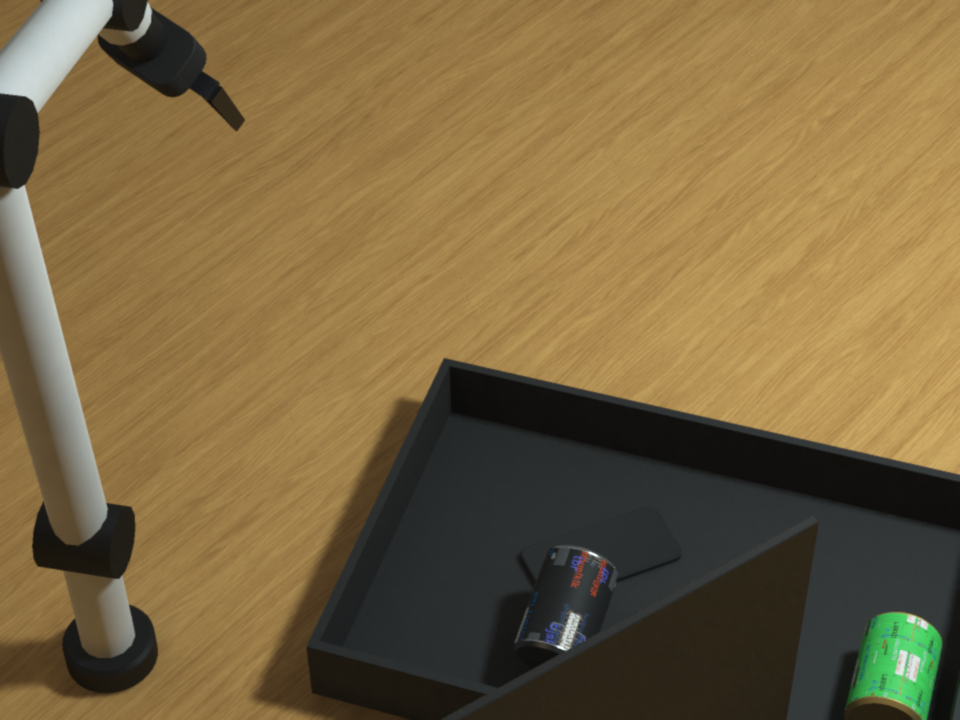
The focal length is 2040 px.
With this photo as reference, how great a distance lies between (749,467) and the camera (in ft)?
7.024

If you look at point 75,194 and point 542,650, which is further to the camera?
point 75,194

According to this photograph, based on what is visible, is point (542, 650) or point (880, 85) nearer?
point (542, 650)

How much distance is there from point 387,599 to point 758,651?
53.6cm

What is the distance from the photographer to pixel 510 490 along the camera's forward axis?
2.151 meters

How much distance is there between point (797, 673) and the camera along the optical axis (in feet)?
6.503

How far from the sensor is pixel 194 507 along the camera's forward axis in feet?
7.033

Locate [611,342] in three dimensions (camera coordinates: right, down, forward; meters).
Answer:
(0.148, -0.020, 2.308)

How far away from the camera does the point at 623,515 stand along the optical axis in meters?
2.114

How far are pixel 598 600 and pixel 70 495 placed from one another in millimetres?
513

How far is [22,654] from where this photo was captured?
201.3 centimetres

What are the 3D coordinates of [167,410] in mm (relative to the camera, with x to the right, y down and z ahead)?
(-343, 55, 2242)

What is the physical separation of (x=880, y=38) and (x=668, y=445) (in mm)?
818

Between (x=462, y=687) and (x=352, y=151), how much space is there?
88.0 centimetres

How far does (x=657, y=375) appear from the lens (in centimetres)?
227.1

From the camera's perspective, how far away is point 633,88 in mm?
2632

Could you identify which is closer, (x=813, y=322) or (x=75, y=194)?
(x=813, y=322)
